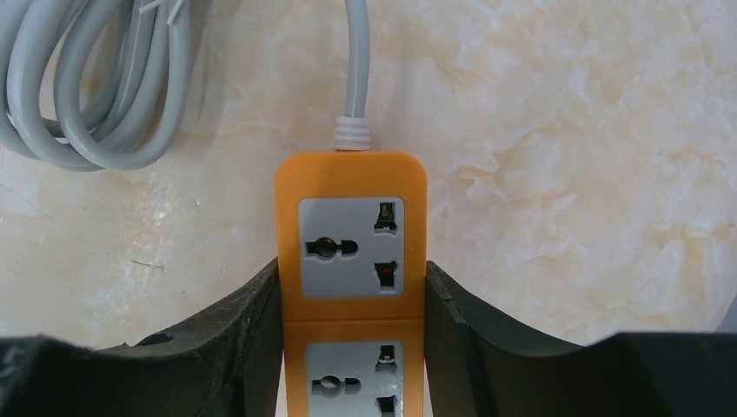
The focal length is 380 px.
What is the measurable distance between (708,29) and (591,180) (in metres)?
0.111

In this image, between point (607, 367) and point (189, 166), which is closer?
point (607, 367)

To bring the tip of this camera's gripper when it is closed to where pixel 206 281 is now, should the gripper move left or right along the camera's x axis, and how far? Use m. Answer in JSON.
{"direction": "left", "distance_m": 0.072}

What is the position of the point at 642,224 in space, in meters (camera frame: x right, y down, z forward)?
(0.173, 0.009, 0.235)

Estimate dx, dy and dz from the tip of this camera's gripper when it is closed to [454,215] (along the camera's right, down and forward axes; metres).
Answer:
(0.049, -0.018, 0.051)

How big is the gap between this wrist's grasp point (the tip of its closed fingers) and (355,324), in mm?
30

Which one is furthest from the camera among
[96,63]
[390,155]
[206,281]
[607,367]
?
[206,281]

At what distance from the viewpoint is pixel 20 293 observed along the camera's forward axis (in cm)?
15.6

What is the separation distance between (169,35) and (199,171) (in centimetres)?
5.5

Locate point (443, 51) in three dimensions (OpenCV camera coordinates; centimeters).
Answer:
(3.6, -7.6, 18.0)

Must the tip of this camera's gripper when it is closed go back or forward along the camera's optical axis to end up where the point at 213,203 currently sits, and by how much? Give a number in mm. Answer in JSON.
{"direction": "forward", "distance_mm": 19}

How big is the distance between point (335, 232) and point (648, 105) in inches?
8.32

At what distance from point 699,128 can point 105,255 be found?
13.15 inches

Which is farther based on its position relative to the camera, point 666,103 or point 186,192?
point 666,103

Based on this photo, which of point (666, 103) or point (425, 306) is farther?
point (666, 103)

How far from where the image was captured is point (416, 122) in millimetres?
184

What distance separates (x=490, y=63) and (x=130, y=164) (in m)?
0.166

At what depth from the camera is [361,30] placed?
151 mm

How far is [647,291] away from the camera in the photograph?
0.249 m

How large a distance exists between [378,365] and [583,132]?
0.173 metres

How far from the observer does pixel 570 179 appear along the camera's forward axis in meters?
0.214

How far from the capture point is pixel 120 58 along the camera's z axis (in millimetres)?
130

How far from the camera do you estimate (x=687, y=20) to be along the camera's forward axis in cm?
21.2

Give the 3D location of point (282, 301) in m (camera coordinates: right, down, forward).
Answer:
(-0.027, 0.028, 0.116)

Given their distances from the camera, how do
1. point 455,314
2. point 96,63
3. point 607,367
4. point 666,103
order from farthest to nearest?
point 666,103
point 96,63
point 455,314
point 607,367

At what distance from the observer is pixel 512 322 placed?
80 millimetres

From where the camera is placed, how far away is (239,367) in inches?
2.95
